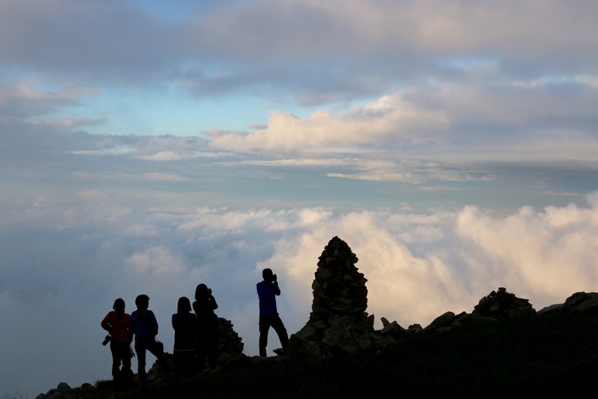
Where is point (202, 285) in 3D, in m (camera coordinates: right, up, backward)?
(-2.62, -2.32, -14.30)

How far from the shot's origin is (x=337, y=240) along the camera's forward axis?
830 inches

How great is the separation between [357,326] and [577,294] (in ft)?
24.4

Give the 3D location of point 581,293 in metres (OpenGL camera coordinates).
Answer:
(9.41, -3.13, -17.59)

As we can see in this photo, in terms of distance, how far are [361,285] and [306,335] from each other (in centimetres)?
293

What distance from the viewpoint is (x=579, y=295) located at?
691 inches

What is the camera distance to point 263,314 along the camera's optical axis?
1602 cm

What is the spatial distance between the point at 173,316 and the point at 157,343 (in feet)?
2.99

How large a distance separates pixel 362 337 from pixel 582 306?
710cm

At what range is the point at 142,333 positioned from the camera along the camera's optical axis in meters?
13.3

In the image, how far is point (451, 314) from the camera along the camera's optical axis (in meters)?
18.2

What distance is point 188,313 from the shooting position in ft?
44.1

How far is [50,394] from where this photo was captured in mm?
18328

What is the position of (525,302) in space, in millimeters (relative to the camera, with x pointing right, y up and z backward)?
(7934, -3594, -18469)

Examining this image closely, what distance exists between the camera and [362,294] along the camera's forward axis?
20.6 meters

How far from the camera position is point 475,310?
1859cm
